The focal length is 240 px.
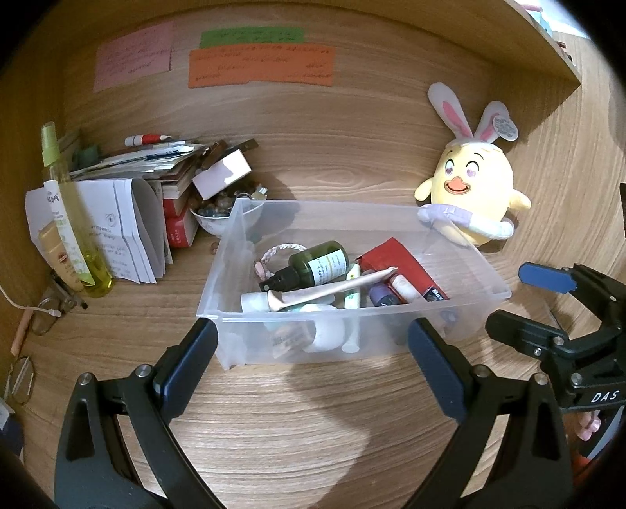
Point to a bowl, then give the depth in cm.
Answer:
(219, 213), 27.5 cm

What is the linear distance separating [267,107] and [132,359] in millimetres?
352

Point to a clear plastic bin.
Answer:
[462,235]

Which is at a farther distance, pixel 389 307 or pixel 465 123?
pixel 465 123

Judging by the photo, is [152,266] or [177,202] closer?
[152,266]

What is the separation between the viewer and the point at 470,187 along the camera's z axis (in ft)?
0.944

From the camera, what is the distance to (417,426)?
14.0 cm

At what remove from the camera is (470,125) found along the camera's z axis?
33.7 cm

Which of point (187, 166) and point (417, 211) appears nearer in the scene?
point (187, 166)

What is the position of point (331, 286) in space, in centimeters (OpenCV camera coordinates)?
(1.7, 2.9, 20.8)

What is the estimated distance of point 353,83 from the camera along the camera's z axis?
290 millimetres

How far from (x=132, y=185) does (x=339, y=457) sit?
28.6 centimetres

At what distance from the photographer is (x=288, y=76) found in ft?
0.889

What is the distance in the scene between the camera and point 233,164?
270mm

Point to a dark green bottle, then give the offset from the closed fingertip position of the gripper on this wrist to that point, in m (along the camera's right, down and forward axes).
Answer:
(319, 264), offset (0.007, -0.023, 0.099)

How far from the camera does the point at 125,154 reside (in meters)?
0.210

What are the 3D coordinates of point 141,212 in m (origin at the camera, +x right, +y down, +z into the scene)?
(-0.178, -0.043, 0.201)

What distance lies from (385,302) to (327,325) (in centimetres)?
9.1

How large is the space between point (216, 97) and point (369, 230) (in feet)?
0.927

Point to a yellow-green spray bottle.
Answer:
(72, 219)

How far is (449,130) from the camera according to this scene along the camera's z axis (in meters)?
0.351

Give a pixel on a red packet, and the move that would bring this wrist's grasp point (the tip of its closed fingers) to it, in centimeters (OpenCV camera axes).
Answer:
(403,264), offset (10.3, -2.1, 12.8)
